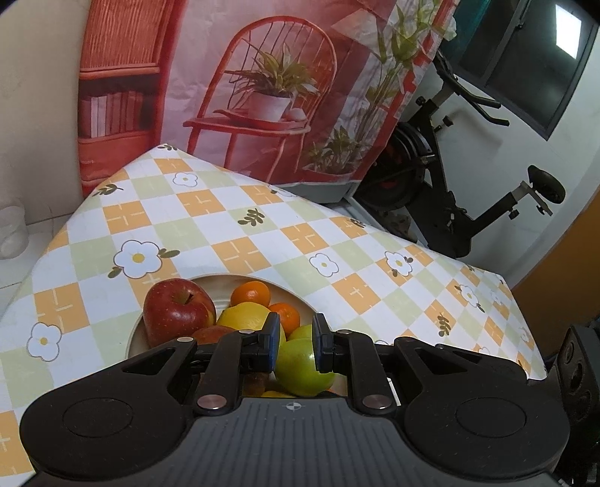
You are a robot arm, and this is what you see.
- Estimate the true distance between point (173, 197) and point (331, 127). Give it in inches.
- Approximately 30.5 inches.
- the depth at point (173, 197) (inches)?
- 14.2 inches.
- How far away from the viewer does point (239, 193) sit (inches)?
- I'd estimate 16.7 inches.
- From the camera's point of view, which is nearer: point (199, 132) or point (331, 127)?
- Point (199, 132).
- is point (505, 137) closer than 20 inches to the camera
- nope
- Which object lies further away from the lens, point (212, 156) or point (269, 218)?
- That would be point (212, 156).
